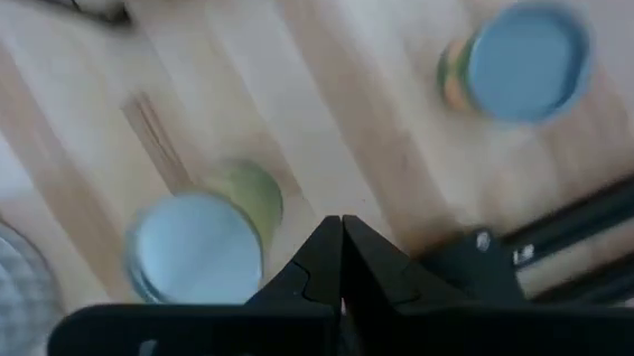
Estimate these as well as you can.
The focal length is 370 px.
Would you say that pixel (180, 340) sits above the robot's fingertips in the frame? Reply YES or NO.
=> NO
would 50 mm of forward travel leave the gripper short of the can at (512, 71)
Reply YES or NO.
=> YES
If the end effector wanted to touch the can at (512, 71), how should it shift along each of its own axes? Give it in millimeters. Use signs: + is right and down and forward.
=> [96, -38, 100]
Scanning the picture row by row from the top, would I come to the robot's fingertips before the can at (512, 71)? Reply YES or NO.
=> NO
